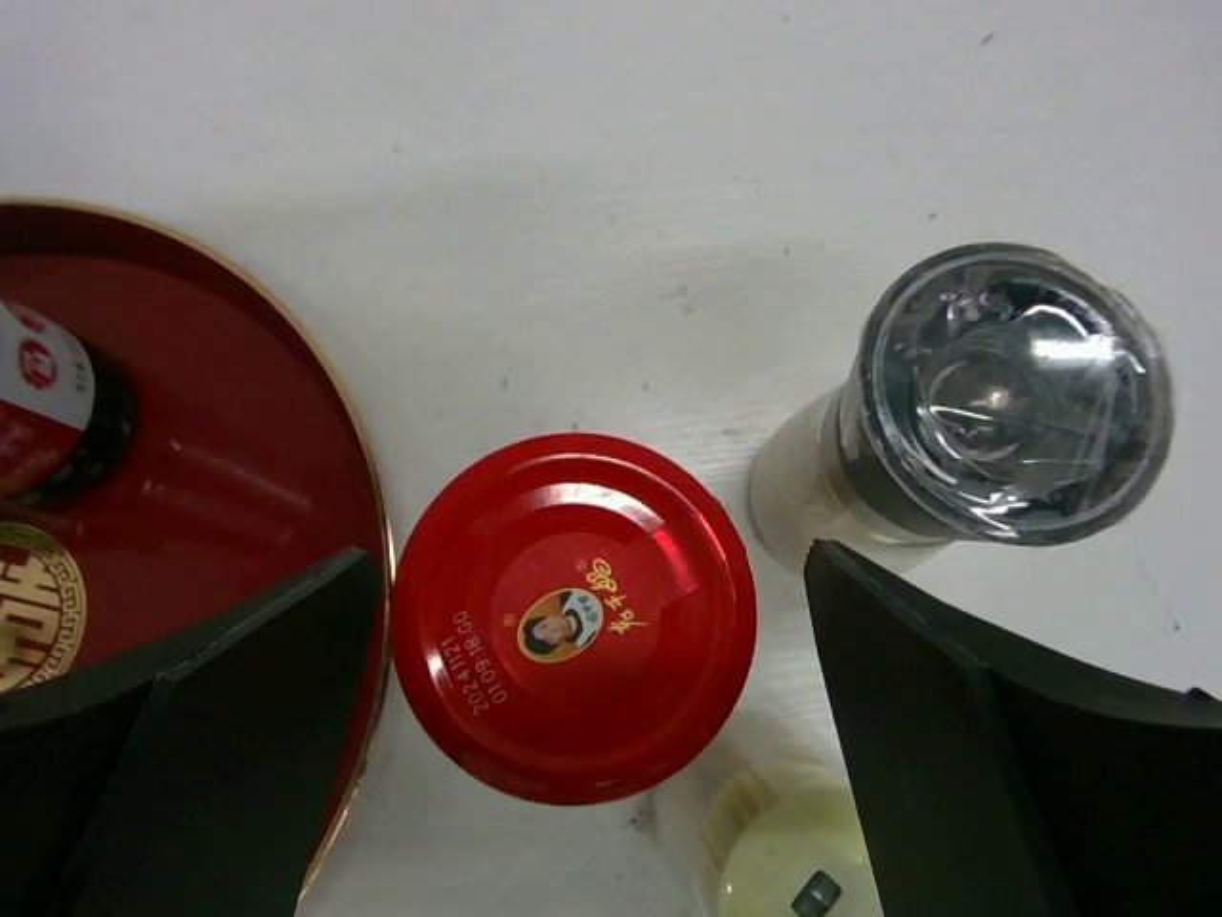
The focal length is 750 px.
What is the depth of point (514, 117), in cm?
31.2
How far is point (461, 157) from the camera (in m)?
0.31
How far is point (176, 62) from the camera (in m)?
0.32
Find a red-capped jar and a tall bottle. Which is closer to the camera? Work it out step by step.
Red-capped jar: pixel (575, 612), depth ≈ 13.2 cm
Tall bottle: pixel (65, 396), depth ≈ 23.6 cm
Depths: 13.2 < 23.6
Answer: red-capped jar
